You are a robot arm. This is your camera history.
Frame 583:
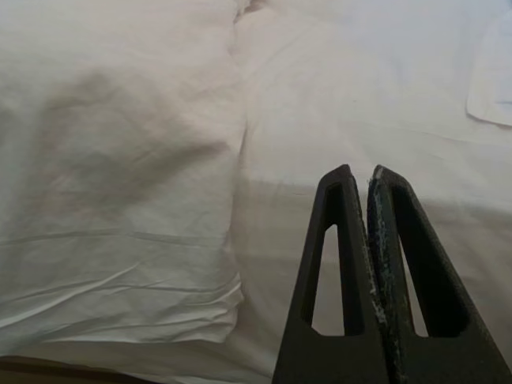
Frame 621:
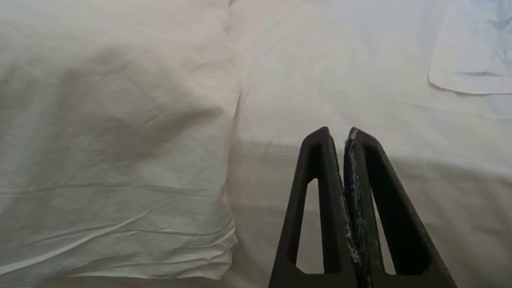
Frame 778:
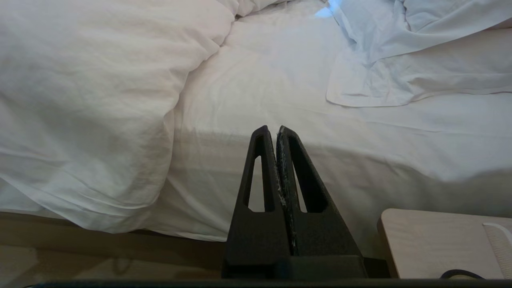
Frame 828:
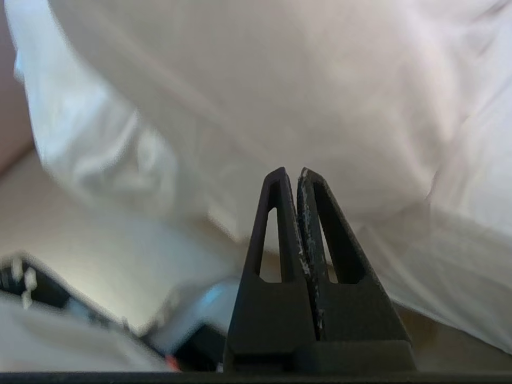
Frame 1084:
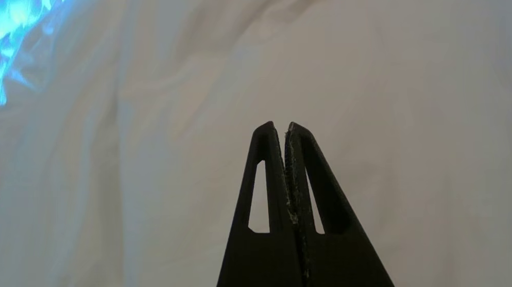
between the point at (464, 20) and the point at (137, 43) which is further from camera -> The point at (137, 43)
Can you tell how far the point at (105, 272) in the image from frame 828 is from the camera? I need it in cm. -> 131.1 cm
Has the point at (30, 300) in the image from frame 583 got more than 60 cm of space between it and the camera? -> No
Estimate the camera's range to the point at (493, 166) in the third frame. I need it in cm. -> 33.3 cm
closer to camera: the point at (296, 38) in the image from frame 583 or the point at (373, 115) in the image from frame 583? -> The point at (373, 115) in the image from frame 583
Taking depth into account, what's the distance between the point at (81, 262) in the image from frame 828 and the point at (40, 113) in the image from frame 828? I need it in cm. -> 96.2 cm
